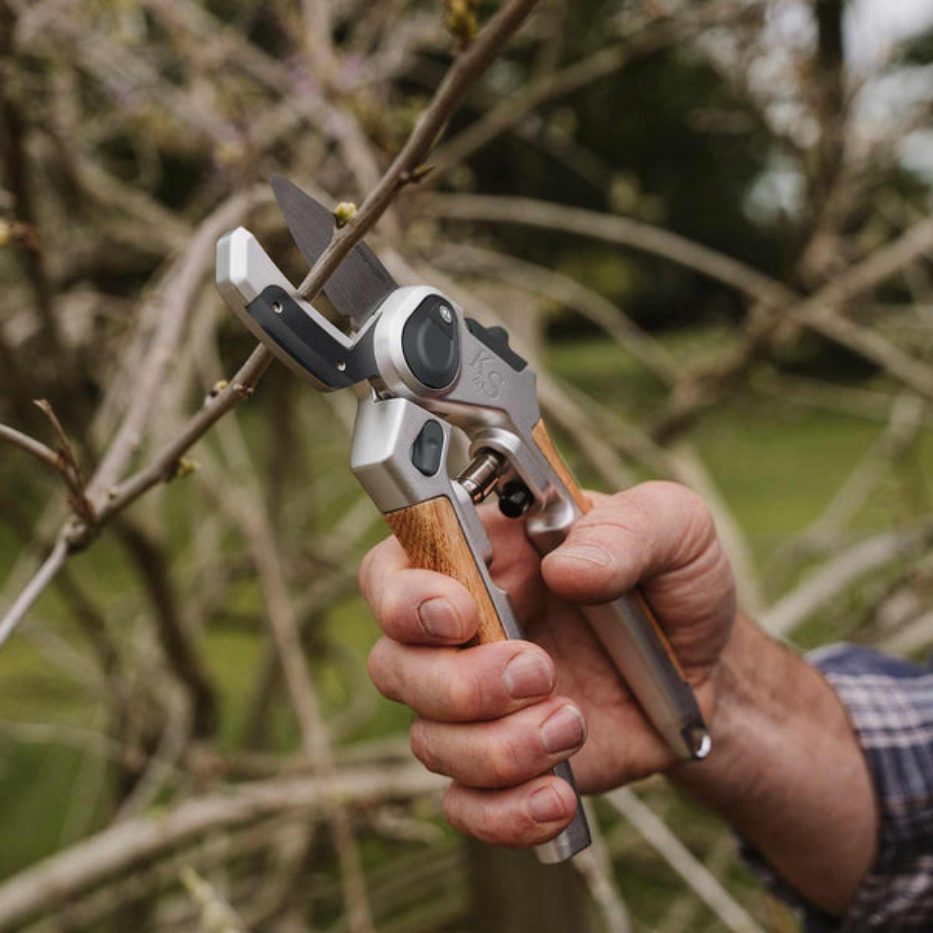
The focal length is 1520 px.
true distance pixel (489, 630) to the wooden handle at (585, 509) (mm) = 64
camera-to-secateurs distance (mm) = 417
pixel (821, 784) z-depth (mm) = 558
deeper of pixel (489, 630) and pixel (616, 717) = pixel (616, 717)
